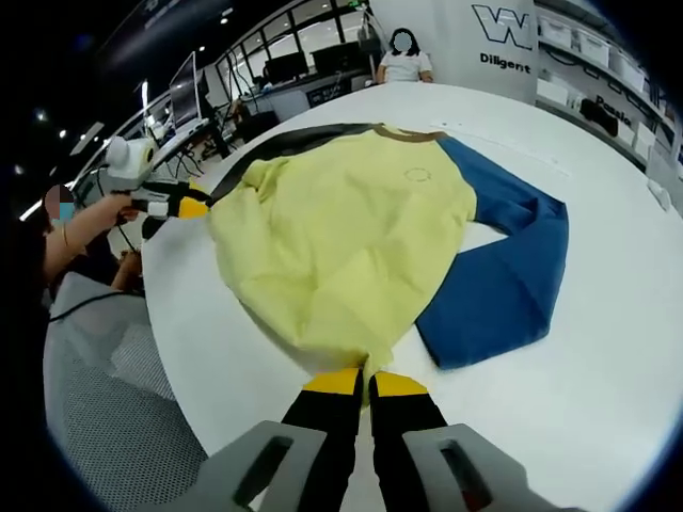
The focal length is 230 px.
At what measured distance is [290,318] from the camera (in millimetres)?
158

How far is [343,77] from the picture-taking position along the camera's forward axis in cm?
162.7

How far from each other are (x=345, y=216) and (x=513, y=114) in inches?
24.12

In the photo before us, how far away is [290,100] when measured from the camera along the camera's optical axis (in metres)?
1.663

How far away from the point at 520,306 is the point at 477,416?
87 mm

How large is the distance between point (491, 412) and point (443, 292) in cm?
9.6

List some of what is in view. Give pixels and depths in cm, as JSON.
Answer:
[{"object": "tan collar", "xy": [403, 134], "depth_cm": 32.2}, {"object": "garment", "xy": [342, 245], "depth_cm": 20.4}]

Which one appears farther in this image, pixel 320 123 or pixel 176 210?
pixel 320 123

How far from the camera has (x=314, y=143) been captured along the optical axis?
1.202 feet

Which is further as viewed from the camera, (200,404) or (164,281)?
(164,281)

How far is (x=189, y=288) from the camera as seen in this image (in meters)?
0.224

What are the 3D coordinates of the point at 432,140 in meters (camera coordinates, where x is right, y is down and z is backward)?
(0.122, -0.201, -0.298)

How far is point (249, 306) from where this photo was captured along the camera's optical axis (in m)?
0.187

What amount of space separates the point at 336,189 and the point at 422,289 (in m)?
0.165

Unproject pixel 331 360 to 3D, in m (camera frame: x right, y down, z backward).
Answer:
(-0.015, 0.059, -0.136)

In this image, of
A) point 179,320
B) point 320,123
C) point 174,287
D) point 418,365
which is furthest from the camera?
point 320,123

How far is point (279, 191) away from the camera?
28.1 cm

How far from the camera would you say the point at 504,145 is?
287 millimetres
